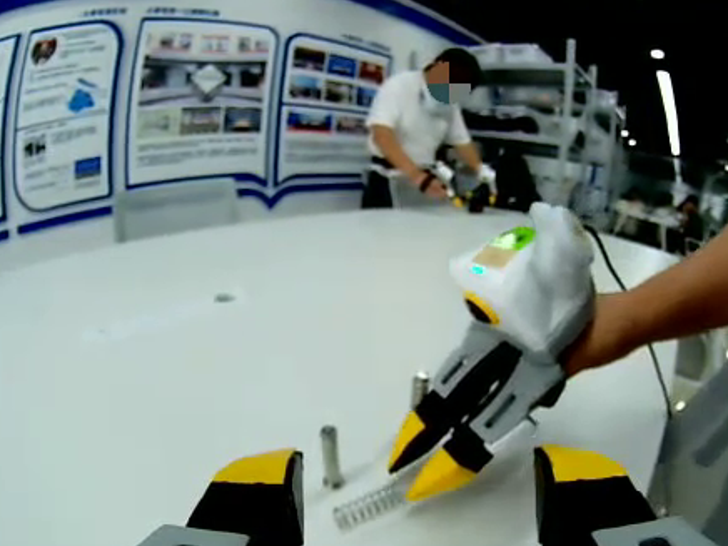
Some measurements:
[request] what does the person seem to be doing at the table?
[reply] they seem to be using a hand-held gripper to pick up or place a small metal spring.
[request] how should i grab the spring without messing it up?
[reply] pinch it gently across its sides so the coils don't get bent or stretched.
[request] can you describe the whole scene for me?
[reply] a hand-held gripper with yellow tips is reaching toward a spring on a big white table, with small metal cylinders standing nearby. across the table, someone in a white shirt and a face mask is working with similar devices. there are display posters on the wall behind and shelves of stuff off to the right.
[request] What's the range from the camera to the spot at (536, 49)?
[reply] 194.1 centimetres
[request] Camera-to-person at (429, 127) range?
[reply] 150.5 centimetres
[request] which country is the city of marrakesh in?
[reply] marrakesh is in morocco.
